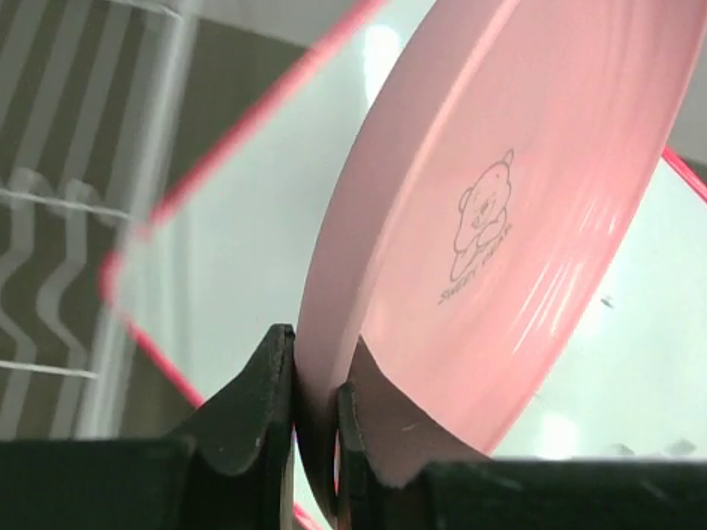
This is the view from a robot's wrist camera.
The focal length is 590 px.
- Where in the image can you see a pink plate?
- (x=529, y=159)
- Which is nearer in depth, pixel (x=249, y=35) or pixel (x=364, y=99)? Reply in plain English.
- Pixel (x=364, y=99) is closest.
